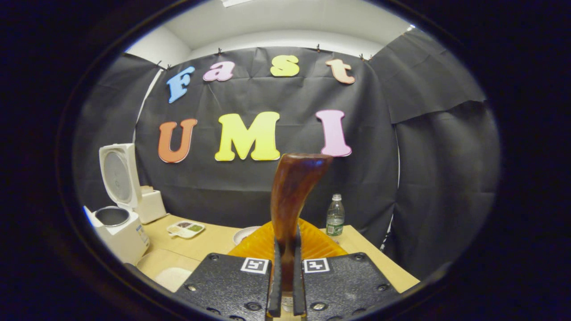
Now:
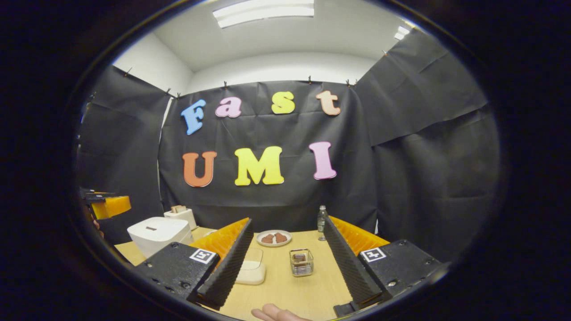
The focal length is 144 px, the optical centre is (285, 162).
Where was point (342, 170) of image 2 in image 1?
[357, 148]
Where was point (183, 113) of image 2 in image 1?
[168, 82]
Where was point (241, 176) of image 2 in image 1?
[223, 149]
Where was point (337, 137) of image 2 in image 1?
[352, 108]
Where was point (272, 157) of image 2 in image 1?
[266, 124]
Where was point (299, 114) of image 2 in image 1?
[304, 79]
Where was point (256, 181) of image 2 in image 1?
[242, 155]
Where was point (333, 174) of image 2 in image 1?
[348, 151]
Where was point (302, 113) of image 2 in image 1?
[308, 77]
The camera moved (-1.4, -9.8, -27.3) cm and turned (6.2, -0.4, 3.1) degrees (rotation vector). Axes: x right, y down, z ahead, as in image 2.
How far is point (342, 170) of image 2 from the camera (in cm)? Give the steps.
Match in image 1: (357, 148)
Lens distortion: too large to triangulate
Depth ≈ 104.5 cm
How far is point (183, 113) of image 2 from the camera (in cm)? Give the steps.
Match in image 1: (168, 82)
Lens distortion: too large to triangulate
Depth ≈ 103.8 cm
